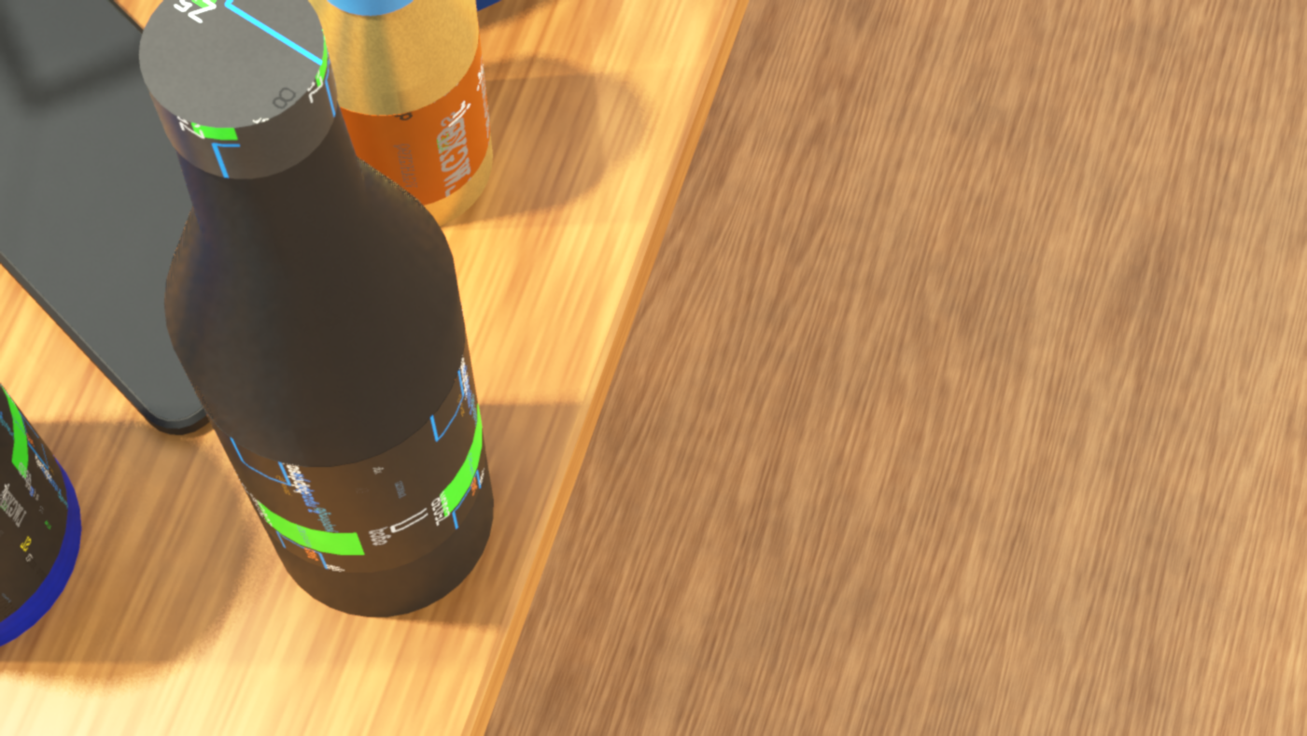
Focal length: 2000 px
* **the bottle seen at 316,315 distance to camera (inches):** 15
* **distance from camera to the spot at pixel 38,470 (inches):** 19
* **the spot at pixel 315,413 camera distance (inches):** 16
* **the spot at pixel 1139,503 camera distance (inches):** 53
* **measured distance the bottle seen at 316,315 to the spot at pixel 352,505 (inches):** 3
